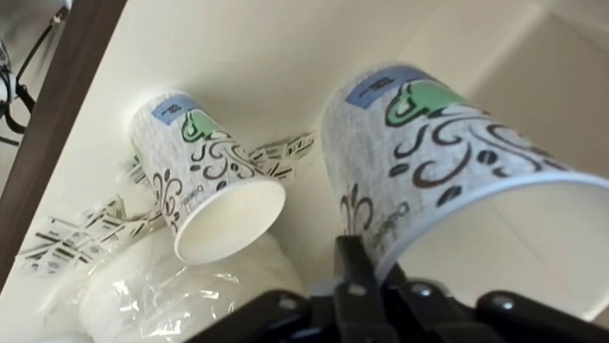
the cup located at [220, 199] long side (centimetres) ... 12
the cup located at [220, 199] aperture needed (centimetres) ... 7
